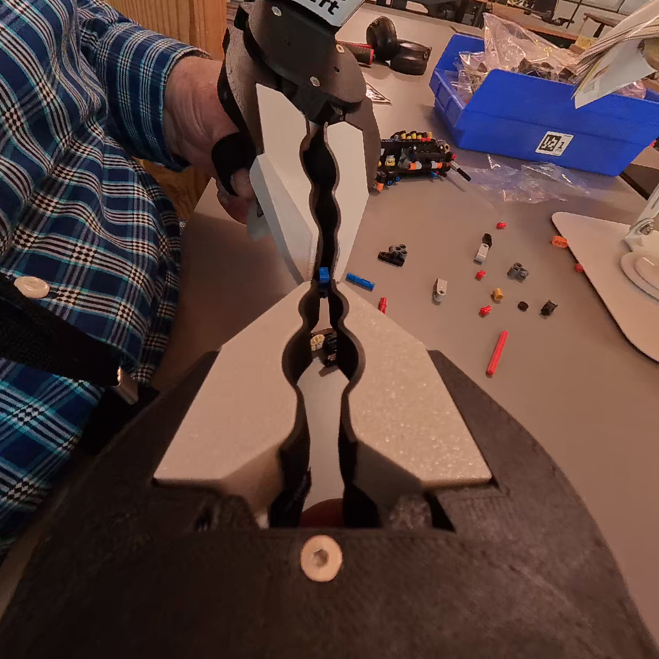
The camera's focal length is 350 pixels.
The z-distance from the camera to the partly built Lego assembly at (413, 159) is 40.1 cm.
The z-distance from the camera to point (489, 480) is 6.5 cm.
The z-distance from the camera to the blue bin at (539, 118) is 47.0 cm.
The z-distance from the camera to point (350, 233) is 16.8 cm.
